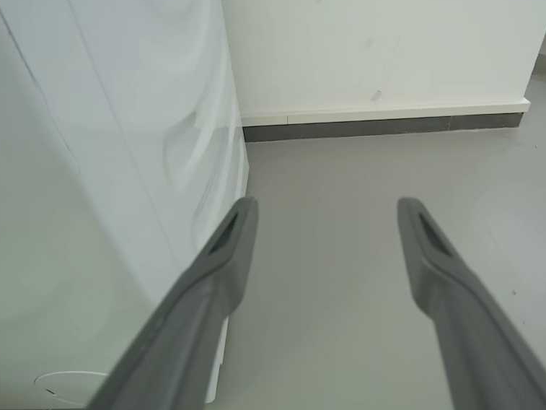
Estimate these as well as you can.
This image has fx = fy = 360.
Need the farther of the spot at pixel (378, 338) and the spot at pixel (533, 99) from the camera.
=> spot at pixel (533, 99)
what is distance of the white wall located at (381, 19) to the camera
Report lengths in cm. Number only. If it isn't there, say "unknown".
=> 67.9
